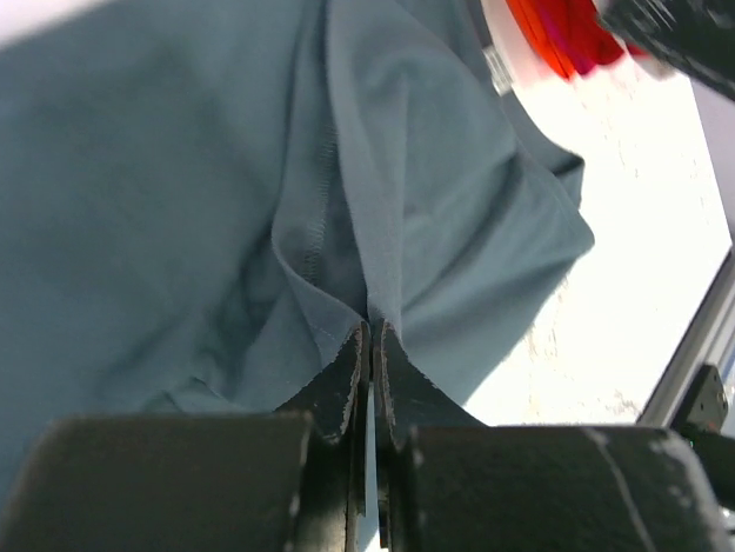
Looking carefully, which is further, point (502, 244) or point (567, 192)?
point (567, 192)

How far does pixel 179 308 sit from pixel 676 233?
1.464 feet

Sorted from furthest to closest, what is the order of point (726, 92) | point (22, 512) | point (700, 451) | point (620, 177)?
point (700, 451), point (620, 177), point (726, 92), point (22, 512)

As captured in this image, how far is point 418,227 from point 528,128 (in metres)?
0.125

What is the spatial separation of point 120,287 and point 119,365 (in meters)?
0.028

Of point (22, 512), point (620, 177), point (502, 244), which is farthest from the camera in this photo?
point (620, 177)

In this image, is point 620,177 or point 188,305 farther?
point 620,177

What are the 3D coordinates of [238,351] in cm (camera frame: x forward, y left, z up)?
(18.8, 5.2, -3.1)

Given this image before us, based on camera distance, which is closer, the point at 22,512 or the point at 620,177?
the point at 22,512

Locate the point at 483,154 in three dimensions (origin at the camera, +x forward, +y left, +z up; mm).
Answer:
(248, -63, 65)

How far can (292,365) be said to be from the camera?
18.6cm

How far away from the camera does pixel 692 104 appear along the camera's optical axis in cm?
44.1

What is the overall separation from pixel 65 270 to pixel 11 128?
0.156ft

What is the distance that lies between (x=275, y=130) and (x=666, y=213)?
1.251 ft

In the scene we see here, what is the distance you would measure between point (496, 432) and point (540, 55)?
0.324m

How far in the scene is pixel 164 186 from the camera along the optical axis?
0.571 ft

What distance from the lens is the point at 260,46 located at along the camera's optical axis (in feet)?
0.632

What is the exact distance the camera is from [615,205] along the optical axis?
0.363 meters

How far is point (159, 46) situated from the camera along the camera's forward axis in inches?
6.68

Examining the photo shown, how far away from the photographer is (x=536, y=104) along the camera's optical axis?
0.307 metres

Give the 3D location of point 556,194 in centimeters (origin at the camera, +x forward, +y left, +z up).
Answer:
(28.1, -11.7, 5.0)

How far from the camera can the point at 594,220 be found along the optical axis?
1.139ft

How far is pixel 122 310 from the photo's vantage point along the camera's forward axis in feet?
0.545
